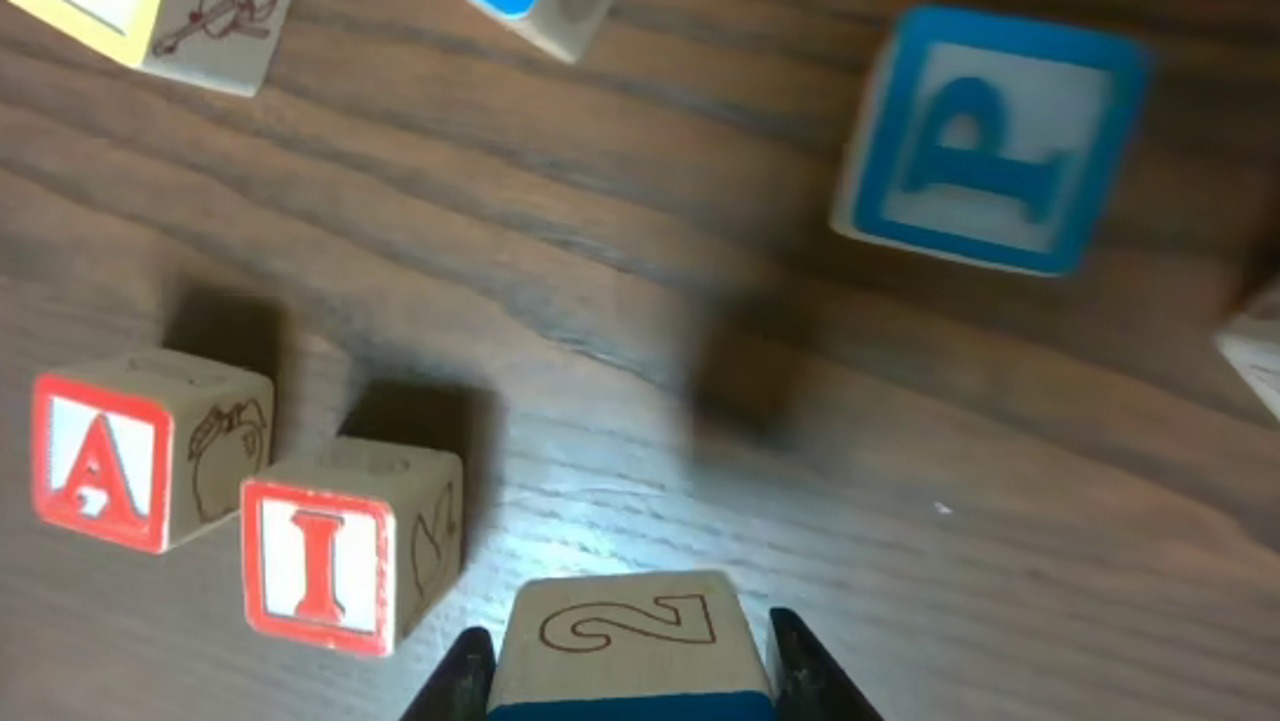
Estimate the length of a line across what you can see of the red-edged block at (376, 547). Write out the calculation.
Actual size: about 4.0 cm
Opposite edges: (243, 547), (459, 547)
Size in the image = 459 - 243 = 216 px
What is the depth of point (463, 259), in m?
0.147
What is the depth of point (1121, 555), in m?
0.134
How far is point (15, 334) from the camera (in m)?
0.172
